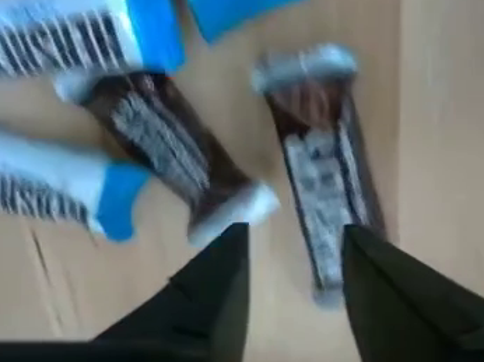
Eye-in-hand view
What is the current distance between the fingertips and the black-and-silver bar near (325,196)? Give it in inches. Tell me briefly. 1.4 inches from the fingertips.
